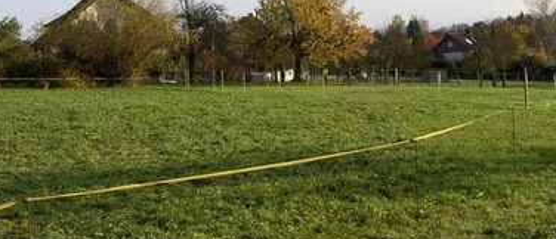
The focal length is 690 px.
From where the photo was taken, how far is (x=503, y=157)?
46.6 ft

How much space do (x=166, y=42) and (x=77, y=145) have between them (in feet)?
101

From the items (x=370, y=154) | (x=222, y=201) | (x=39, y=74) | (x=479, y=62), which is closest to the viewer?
(x=222, y=201)

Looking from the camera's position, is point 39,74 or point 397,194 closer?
point 397,194

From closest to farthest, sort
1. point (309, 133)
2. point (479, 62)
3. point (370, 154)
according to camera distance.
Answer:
1. point (370, 154)
2. point (309, 133)
3. point (479, 62)

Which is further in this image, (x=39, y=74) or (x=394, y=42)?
(x=394, y=42)

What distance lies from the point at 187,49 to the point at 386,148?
42.4 metres

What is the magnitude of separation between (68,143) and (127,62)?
90.1ft

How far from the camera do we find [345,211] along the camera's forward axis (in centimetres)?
989

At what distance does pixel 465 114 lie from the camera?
24.7 metres

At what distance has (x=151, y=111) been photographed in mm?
25050

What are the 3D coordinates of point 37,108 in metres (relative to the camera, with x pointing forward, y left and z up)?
(25.86, 9.12, 0.42)

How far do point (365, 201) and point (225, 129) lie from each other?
33.9 feet

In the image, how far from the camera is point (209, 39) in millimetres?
58676

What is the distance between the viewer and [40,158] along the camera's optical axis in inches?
600

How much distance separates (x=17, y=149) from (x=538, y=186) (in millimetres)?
11731

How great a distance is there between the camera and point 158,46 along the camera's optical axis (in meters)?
46.3

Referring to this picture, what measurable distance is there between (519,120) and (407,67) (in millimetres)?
54118

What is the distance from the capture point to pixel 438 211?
32.4 ft

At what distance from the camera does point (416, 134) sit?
18.6m

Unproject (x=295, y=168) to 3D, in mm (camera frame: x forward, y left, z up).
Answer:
(13127, -320, -942)

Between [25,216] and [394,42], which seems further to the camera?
[394,42]

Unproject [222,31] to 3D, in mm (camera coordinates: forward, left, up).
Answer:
(59823, 4821, 7630)
